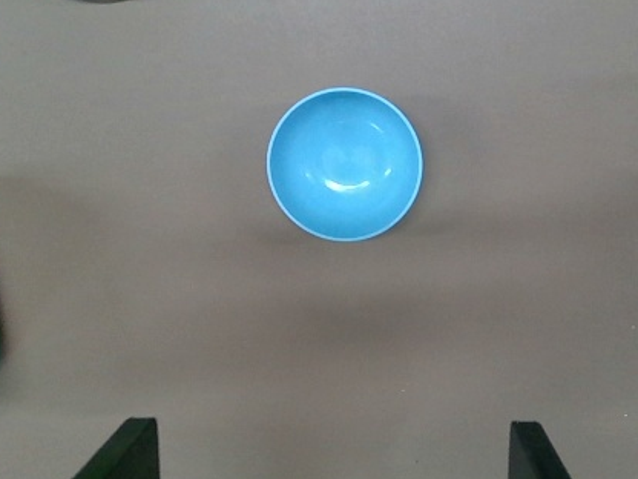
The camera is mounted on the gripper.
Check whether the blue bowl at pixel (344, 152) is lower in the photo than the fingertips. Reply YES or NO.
NO.

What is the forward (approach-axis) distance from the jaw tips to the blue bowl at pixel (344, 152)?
The axial distance from the jaws to the blue bowl at pixel (344, 152) is 39.1cm.

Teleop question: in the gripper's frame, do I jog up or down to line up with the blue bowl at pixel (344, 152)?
In the end effector's frame, pointing straight at the blue bowl at pixel (344, 152) requires the gripper to move up.

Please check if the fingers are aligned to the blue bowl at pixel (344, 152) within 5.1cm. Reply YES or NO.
NO

